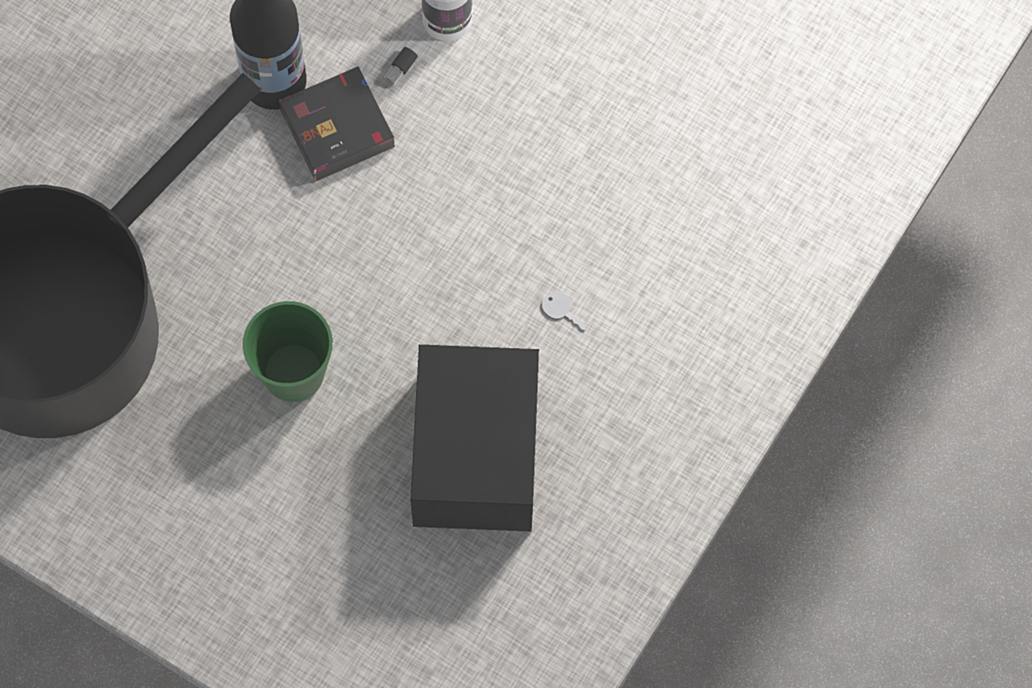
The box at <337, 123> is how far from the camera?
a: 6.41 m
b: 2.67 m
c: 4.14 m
b: 2.67 m
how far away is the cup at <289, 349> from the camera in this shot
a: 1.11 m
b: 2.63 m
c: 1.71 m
b: 2.63 m
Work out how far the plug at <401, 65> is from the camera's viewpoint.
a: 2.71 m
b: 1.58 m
a: 2.71 m
